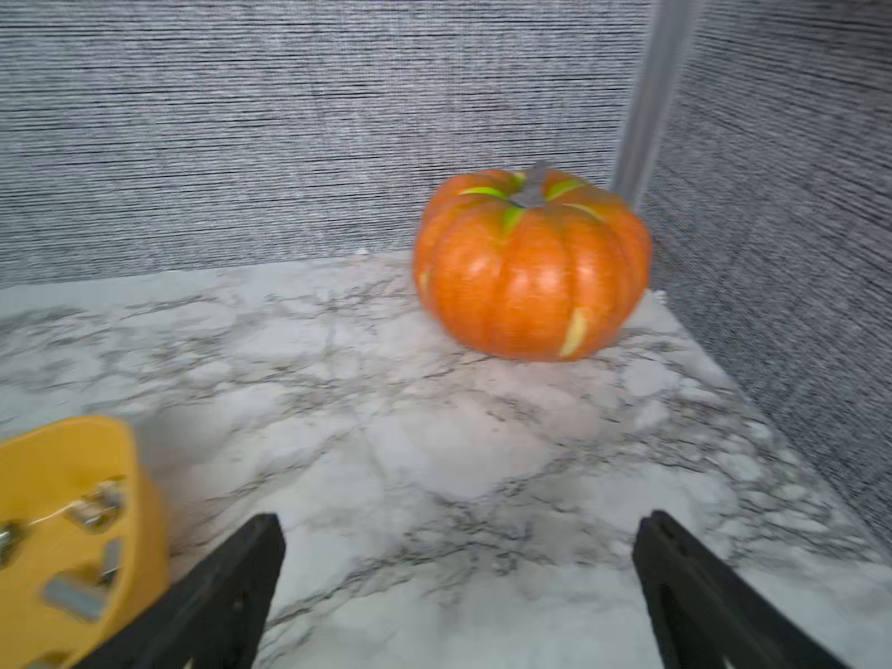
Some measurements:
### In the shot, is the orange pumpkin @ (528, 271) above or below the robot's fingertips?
above

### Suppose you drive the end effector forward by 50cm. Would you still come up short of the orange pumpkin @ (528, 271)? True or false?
false

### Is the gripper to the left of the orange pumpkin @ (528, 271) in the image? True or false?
true

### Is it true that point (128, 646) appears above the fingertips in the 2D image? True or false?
false

